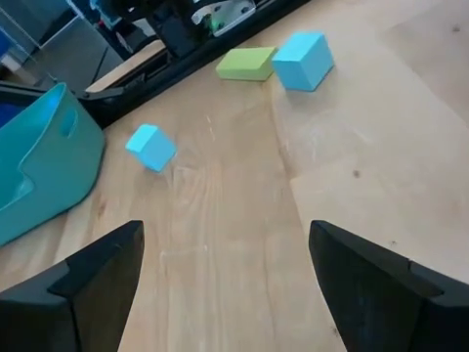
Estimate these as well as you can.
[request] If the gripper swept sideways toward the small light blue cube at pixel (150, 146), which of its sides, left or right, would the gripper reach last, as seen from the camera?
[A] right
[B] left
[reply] [B] left
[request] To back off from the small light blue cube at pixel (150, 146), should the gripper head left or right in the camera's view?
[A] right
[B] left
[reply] [A] right
